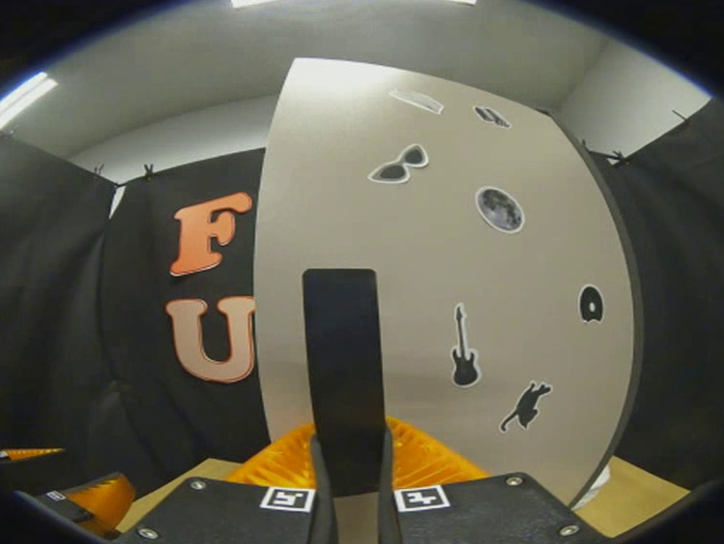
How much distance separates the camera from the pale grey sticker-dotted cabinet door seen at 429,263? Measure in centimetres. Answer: 18.1 centimetres
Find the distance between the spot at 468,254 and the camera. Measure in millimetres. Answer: 188 millimetres
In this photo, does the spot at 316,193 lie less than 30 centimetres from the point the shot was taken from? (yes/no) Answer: Yes
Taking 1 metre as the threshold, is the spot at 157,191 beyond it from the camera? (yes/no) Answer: No
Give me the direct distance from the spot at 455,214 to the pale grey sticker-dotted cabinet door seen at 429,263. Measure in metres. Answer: 0.046 metres
